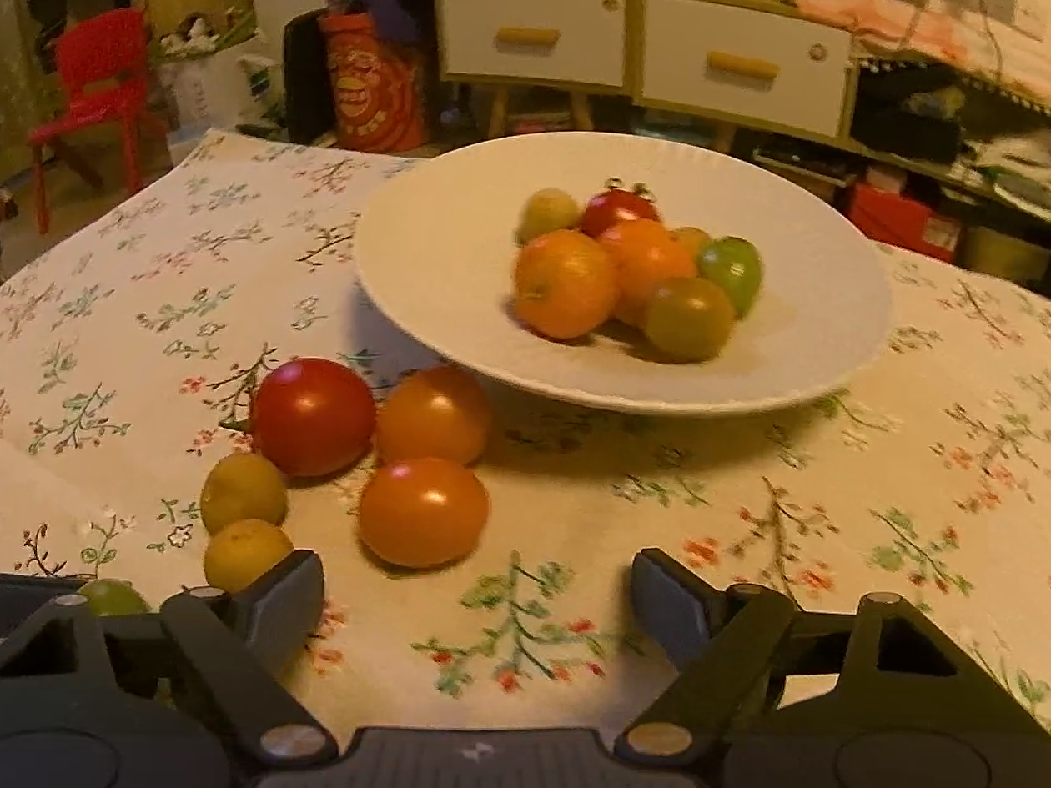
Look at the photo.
**Question:** If the robot exchanged the positions of the red fruit @ [616, 203] and the red tomato @ [310, 414], would the red fruit @ [616, 203] appear on the left or right of the red tomato @ [310, 414]?
**Answer:** Left

**Question:** An arrow in the image starts at the red tomato @ [310, 414] and ends at the orange tomato @ [565, 290]. Ignoring vertical movement, which way does it point, right or left?
**Answer:** Right

**Question:** Suppose the image is mirrored top-to-bottom; is the red fruit @ [616, 203] then positioned lower in it than the red tomato @ [310, 414]?
**Answer:** Yes

